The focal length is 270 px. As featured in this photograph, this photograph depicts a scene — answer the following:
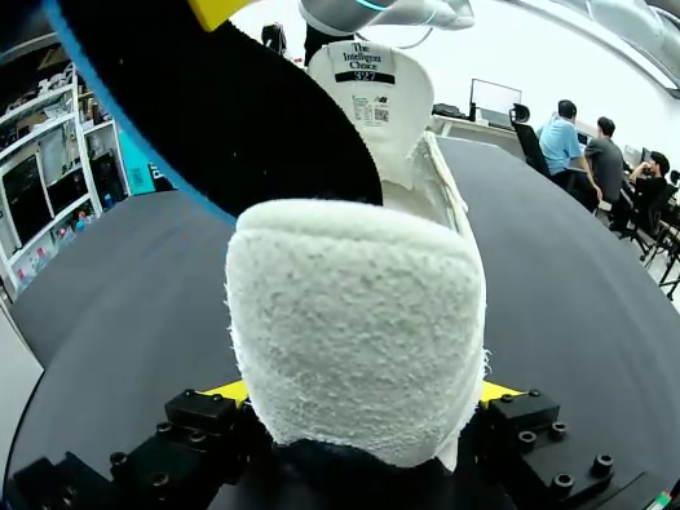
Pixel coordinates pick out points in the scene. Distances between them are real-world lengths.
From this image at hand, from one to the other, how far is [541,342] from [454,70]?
10.627 feet

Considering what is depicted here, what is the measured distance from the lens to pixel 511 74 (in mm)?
2139

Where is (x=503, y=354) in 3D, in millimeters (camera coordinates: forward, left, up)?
(140, -101, -61)

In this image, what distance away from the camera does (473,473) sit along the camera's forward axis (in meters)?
0.081

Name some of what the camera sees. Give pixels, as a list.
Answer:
- tongue (369, 88)

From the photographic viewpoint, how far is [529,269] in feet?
0.699

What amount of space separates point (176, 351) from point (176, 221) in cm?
23.8

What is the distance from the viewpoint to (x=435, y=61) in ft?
7.619

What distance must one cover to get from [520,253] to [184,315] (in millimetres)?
311

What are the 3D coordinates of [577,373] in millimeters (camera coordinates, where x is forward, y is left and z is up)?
(115, -154, -75)

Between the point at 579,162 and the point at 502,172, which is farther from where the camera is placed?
the point at 579,162

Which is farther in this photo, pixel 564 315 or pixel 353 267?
pixel 564 315

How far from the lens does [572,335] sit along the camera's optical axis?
142 mm

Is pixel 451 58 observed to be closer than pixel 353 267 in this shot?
No

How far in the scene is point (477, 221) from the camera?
0.967ft

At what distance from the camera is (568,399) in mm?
102

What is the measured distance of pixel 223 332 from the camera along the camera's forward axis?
166 mm

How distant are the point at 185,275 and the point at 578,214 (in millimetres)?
569
